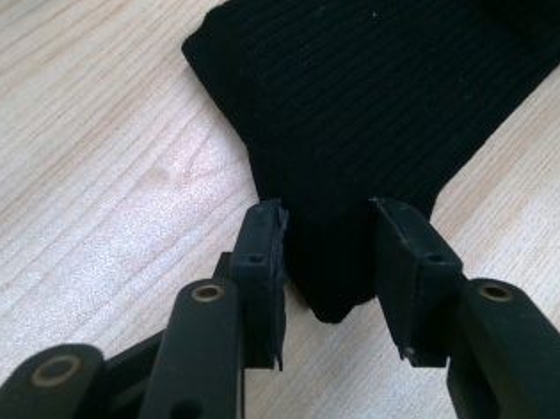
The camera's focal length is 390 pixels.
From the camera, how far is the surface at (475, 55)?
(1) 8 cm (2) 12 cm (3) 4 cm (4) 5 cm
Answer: (2) 12 cm
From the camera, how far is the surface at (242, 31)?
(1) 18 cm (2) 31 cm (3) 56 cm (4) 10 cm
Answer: (4) 10 cm
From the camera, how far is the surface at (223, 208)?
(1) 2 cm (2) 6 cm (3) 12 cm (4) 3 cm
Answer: (3) 12 cm
